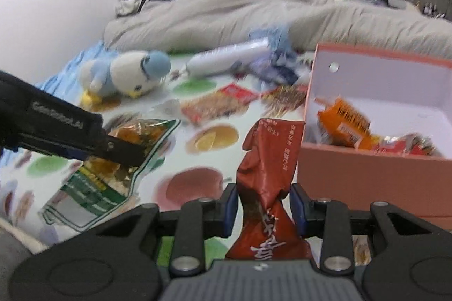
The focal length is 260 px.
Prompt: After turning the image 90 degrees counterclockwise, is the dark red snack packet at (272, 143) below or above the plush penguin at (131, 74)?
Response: above

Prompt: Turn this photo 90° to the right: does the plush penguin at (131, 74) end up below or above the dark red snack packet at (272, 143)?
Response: above

